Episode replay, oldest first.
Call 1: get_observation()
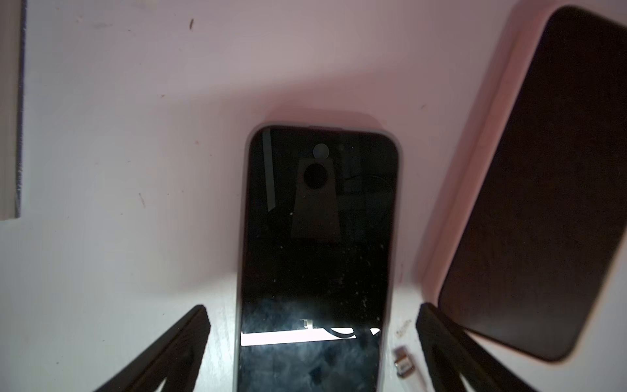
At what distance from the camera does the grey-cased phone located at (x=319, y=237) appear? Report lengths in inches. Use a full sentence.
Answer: In this image, the depth of the grey-cased phone located at (x=319, y=237) is roughly 4.3 inches.
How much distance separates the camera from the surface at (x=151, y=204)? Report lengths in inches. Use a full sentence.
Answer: The z-distance from the camera to the surface at (x=151, y=204) is 4.6 inches.
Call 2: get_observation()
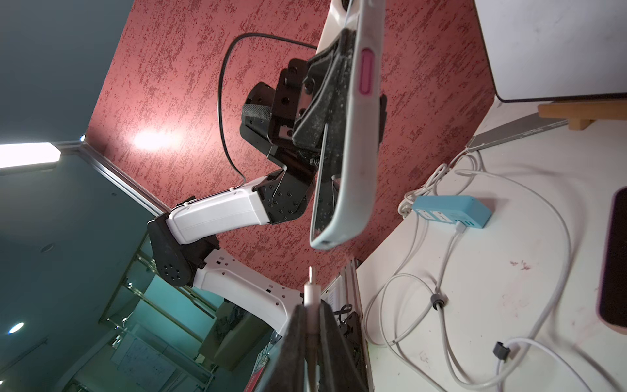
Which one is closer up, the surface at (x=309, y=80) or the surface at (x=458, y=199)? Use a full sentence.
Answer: For the surface at (x=309, y=80) versus the surface at (x=458, y=199), closer to the camera is the surface at (x=309, y=80).
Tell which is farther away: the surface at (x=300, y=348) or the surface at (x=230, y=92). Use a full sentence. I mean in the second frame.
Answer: Comparing the surface at (x=300, y=348) with the surface at (x=230, y=92), the object at greater depth is the surface at (x=230, y=92).
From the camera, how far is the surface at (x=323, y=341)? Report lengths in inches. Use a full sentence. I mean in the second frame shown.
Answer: Along the camera's viewing axis, the surface at (x=323, y=341) is 2.8 inches out.
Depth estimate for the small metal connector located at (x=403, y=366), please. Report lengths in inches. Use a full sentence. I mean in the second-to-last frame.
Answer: The z-distance from the camera to the small metal connector located at (x=403, y=366) is 4.7 inches.
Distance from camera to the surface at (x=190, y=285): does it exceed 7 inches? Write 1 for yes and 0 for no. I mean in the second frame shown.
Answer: 1
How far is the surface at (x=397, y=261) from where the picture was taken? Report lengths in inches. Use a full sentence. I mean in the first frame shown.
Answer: In camera coordinates, the surface at (x=397, y=261) has a depth of 4.6 inches.
